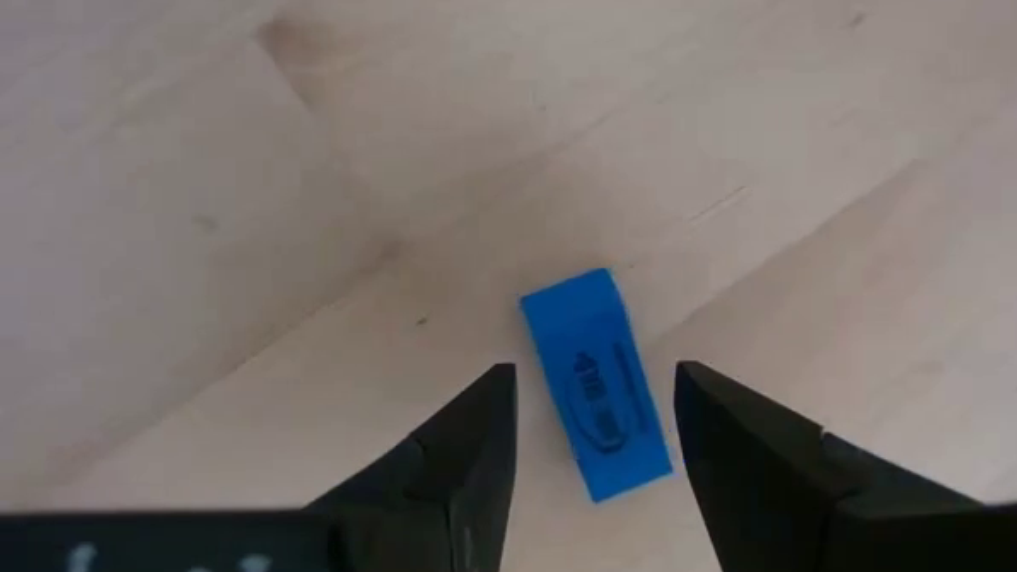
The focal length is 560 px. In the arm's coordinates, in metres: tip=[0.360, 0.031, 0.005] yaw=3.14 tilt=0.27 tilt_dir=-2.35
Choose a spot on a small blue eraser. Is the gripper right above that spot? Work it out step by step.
Small blue eraser: at (574, 311)
Spot straight below the gripper: (591, 386)
Error right in the image ≈ -0.003 m
Error up in the image ≈ 0.015 m
Image right, in the arm's axes = (cos(yaw), sin(yaw)) = (cos(3.14), sin(3.14)) = (-1.000, 0.002)
Image up, in the arm's axes = (-sin(yaw), cos(yaw)) = (-0.002, -1.000)
Move = error right * image right + error up * image up = -0.003 * (-1.000, 0.002) + 0.015 * (-0.002, -1.000) = (0.003, -0.015) m
Target = tip + move = (0.360, 0.031) + (0.003, -0.015) = (0.363, 0.016) m
Length of the move = sqrt(0.003^2 + (-0.015)^2) = 0.015 m
Lined up (within 0.02 m)? 0.015 < 0.02, so yes
